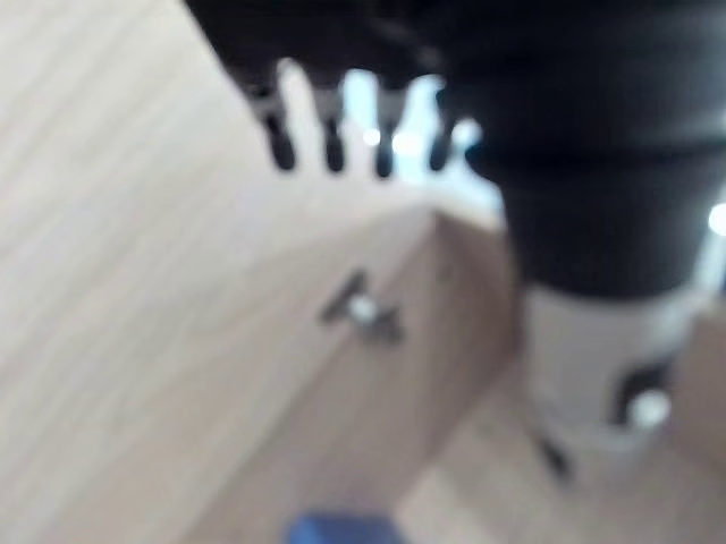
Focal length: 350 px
[request] The spot at pixel (212, 36) to the spot at pixel (663, 53), how far?
(a) 33 millimeters
(b) 59 millimeters
(c) 106 millimeters
(d) 18 millimeters
[reply] c
[request] From where this photo was taken, how far away is the spot at pixel (702, 95)?
(a) 26 millimeters
(b) 77 millimeters
(c) 132 millimeters
(d) 45 millimeters
[reply] b
[request] Find which of the spot at pixel (624, 448) and the spot at pixel (653, 64) lies farther from the camera.
(a) the spot at pixel (624, 448)
(b) the spot at pixel (653, 64)
[reply] a
